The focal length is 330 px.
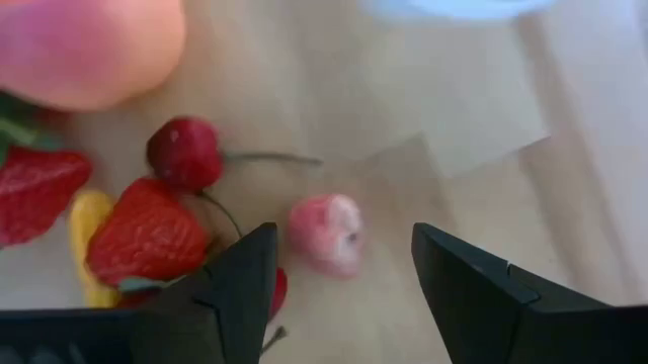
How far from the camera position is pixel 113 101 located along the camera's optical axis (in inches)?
3.64

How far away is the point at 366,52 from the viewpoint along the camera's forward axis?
11.4 cm

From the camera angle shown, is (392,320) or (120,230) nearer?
(120,230)

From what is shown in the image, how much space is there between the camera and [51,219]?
0.103 meters

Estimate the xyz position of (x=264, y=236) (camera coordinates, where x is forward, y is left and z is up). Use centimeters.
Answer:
(9.3, 1.6, -1.5)

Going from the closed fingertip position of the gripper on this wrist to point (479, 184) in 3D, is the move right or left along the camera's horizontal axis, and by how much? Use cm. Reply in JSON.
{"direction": "right", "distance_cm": 4.7}

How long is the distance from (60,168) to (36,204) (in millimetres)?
12

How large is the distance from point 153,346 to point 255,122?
0.088 metres

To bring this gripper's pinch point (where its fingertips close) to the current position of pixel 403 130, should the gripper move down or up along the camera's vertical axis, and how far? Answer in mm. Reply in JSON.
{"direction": "up", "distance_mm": 36}

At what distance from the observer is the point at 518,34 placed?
0.115 meters

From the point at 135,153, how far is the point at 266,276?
0.223 ft

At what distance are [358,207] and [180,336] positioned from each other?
0.084m

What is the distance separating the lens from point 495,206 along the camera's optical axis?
123mm

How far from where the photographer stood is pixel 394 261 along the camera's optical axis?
0.407 ft

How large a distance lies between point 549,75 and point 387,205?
74 mm

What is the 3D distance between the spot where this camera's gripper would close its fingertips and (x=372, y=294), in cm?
3.1

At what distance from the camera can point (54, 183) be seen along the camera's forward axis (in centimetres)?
10.1

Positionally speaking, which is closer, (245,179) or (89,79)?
(89,79)

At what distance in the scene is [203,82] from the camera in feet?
0.372

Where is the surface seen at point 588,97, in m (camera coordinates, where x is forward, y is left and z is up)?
(0.118, -0.096, 0.030)

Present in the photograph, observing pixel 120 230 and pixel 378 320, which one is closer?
pixel 120 230

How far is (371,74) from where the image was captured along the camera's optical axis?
0.115m

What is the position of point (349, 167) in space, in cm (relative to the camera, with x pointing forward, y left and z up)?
(11.9, -1.0, 0.5)

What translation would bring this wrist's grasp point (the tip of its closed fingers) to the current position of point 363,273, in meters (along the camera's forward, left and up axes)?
(0.015, -0.005, -0.016)

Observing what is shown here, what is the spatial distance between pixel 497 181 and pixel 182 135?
0.361 feet
